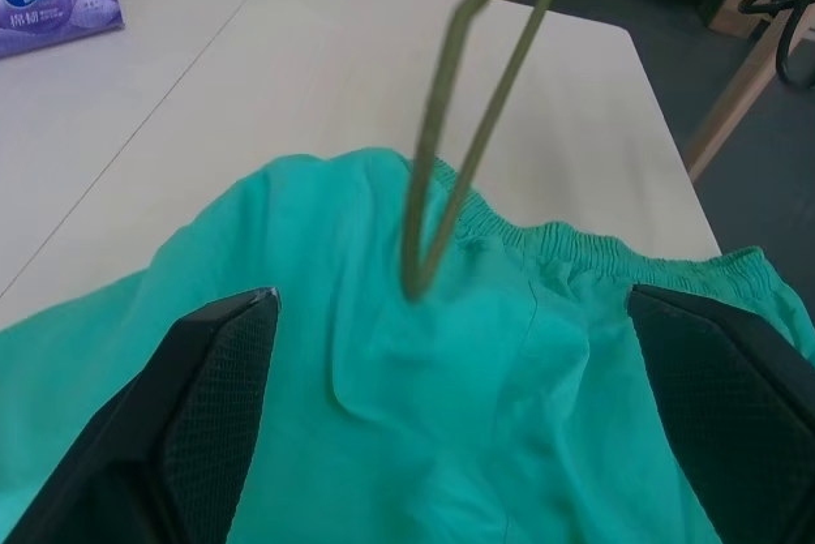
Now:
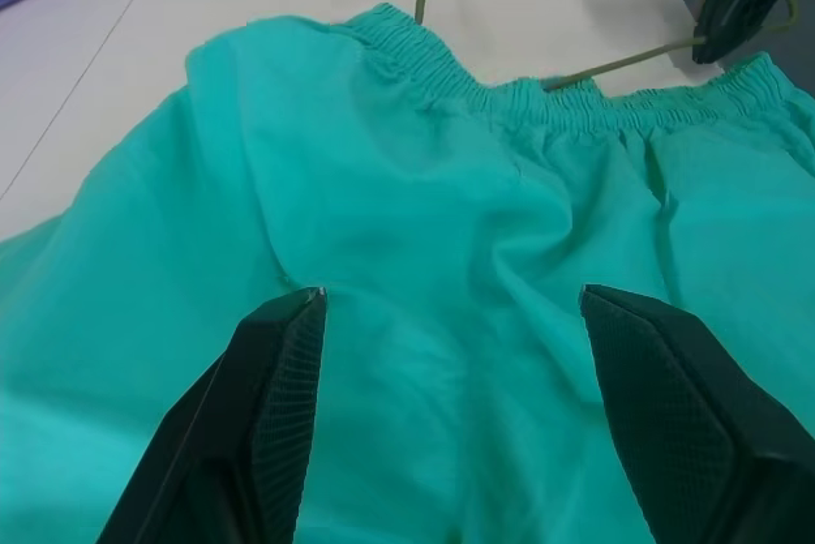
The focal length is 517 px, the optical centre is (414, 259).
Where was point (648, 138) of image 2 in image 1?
hidden
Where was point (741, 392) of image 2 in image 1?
on the gripper
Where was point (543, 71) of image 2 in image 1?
[568, 217]
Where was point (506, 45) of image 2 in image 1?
[537, 184]
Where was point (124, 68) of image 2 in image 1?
[178, 131]
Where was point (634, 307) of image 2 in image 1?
on the gripper
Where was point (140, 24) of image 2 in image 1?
[197, 88]
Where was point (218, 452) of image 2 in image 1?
on the gripper
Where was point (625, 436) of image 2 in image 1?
on the gripper
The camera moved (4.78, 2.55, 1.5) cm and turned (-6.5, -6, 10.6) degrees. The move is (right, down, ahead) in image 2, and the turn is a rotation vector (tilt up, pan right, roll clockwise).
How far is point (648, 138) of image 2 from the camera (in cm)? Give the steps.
Match in image 1: hidden, so can't triangulate
Estimated depth ≈ 23.5 cm
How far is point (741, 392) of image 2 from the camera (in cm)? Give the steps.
Match in image 1: it moves with the camera, so can't triangulate
Estimated depth ≈ 6.4 cm
